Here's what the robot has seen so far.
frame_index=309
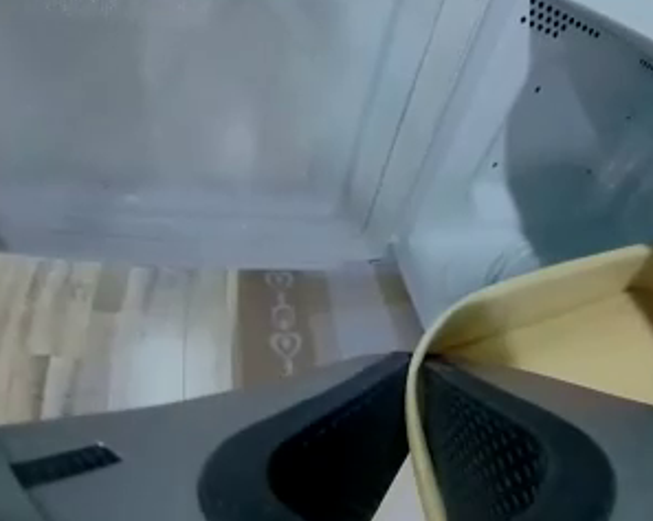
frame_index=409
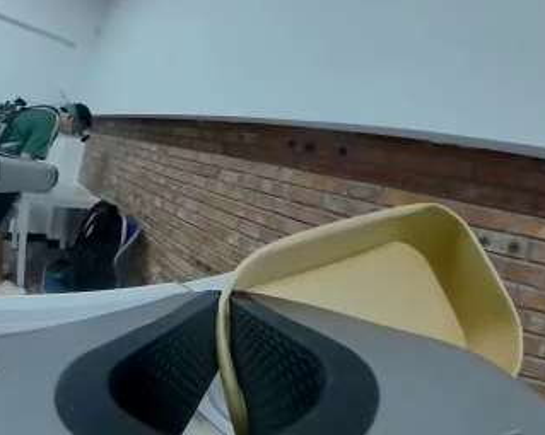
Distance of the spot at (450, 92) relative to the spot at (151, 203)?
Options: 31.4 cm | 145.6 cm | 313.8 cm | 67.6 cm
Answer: 145.6 cm
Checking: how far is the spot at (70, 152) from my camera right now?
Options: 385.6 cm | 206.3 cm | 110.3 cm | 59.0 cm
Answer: 206.3 cm
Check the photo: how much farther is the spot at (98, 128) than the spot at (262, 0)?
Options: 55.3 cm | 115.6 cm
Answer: 115.6 cm
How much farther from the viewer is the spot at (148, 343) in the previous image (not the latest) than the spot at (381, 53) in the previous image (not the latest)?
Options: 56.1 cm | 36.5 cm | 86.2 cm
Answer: 86.2 cm
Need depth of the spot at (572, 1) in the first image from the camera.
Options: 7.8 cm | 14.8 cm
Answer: 7.8 cm
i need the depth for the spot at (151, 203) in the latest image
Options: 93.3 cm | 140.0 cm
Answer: 140.0 cm
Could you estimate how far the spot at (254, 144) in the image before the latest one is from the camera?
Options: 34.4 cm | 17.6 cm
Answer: 17.6 cm
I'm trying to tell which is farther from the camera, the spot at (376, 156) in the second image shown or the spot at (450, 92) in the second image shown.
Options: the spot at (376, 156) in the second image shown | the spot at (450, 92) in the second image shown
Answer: the spot at (376, 156) in the second image shown
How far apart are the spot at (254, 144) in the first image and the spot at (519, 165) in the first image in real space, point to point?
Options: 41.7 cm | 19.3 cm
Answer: 19.3 cm
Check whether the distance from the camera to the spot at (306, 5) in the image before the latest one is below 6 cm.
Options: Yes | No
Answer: No
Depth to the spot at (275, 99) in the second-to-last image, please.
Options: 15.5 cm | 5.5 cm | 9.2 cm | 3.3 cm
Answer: 15.5 cm
